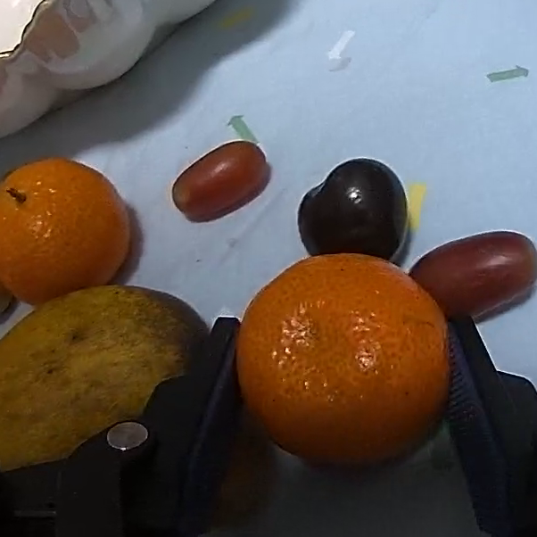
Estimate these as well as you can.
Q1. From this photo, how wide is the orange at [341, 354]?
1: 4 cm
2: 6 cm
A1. 1

